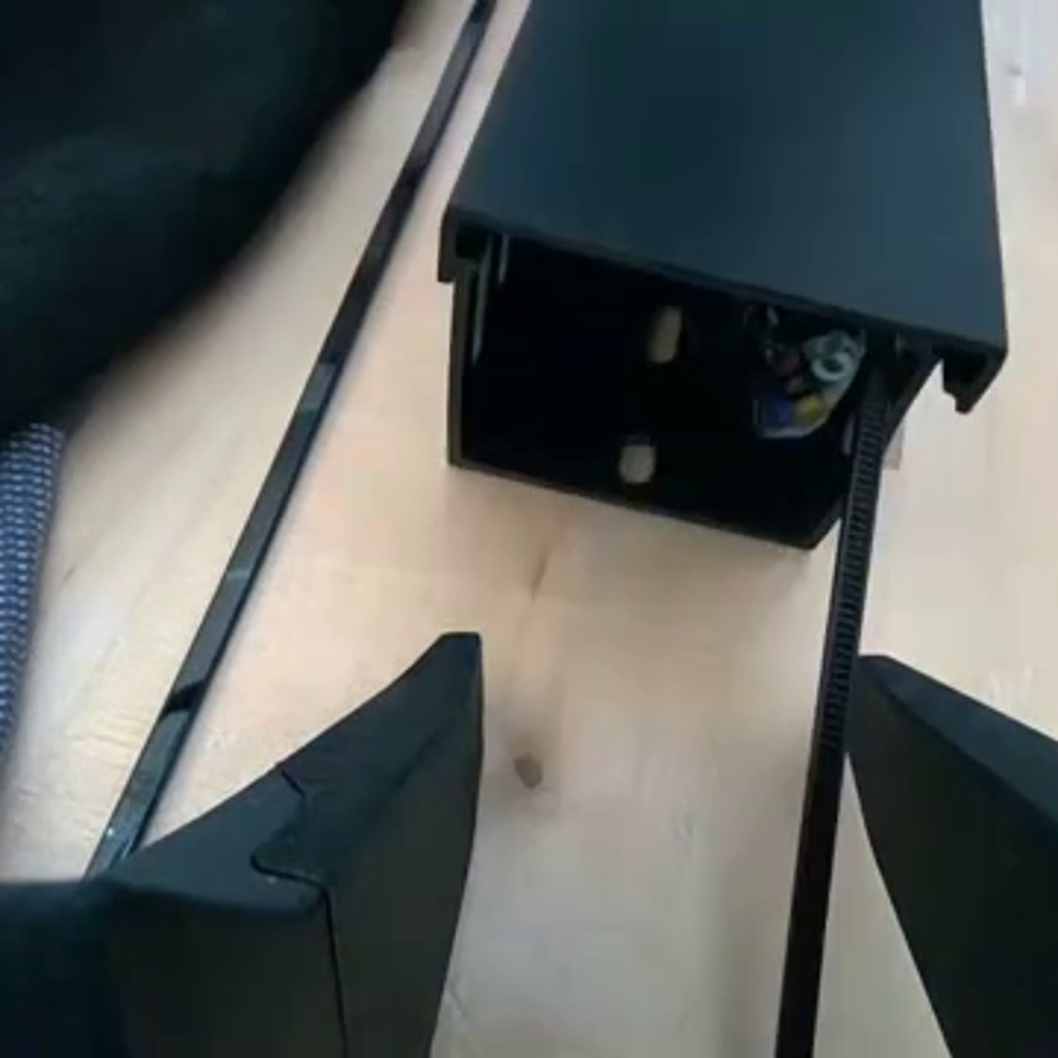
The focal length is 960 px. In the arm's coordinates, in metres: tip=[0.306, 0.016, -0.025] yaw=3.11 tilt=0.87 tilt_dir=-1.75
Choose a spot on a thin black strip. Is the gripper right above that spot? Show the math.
Thin black strip: pixel (130, 818)
Spot straight below the gripper: (648, 742)
Error right in the image ≈ -0.063 m
Error up in the image ≈ -0.010 m
Image right, in the arm's axes = (cos(yaw), sin(yaw)) = (cos(3.11), sin(3.11)) = (-1.000, 0.032)
Image up, in the arm's axes = (-sin(yaw), cos(yaw)) = (-0.032, -1.000)
Move = error right * image right + error up * image up = -0.063 * (-1.000, 0.032) + (-0.010) * (-0.032, -1.000) = (0.063, 0.008) m
Goal = tip + move = (0.306, 0.016) + (0.063, 0.008) = (0.369, 0.024) m
Distance to move = sqrt(0.063^2 + 0.008^2) = 0.064 m
Lined up (within 0.02 m)? 0.064 >= 0.02, so no
